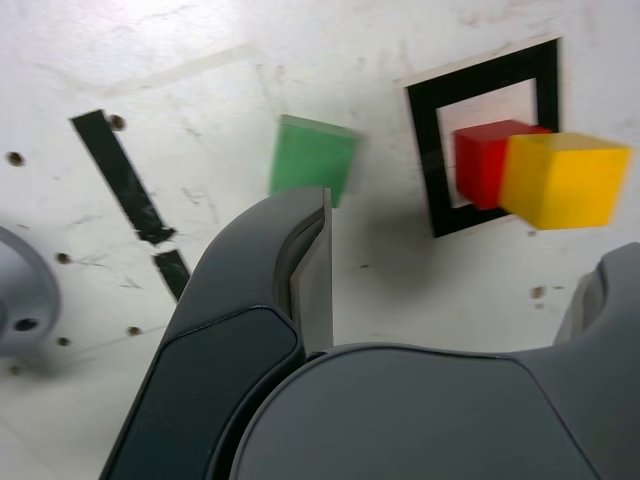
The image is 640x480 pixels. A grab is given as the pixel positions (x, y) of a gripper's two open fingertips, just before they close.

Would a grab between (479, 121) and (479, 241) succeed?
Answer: No

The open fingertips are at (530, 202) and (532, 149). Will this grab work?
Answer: No

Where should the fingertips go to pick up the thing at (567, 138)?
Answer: [[530, 249], [547, 89]]

